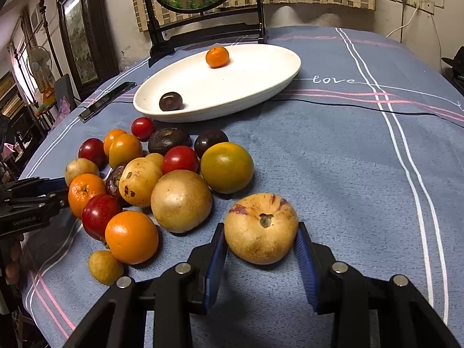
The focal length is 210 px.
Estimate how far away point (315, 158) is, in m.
0.17
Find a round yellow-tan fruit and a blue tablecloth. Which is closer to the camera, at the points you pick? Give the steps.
Round yellow-tan fruit: pixel (261, 227), depth ≈ 10.2 cm
Blue tablecloth: pixel (350, 171), depth ≈ 15.7 cm
Compare the depths: 10.2 < 15.7
Answer: round yellow-tan fruit
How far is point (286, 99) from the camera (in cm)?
24.3
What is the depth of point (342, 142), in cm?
18.1
